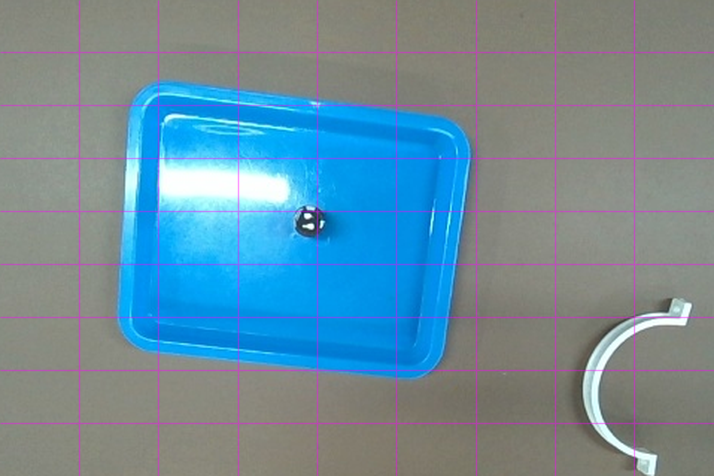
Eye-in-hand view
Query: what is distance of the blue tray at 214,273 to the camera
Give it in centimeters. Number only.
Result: 60.4
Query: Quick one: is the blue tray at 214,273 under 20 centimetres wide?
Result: No.
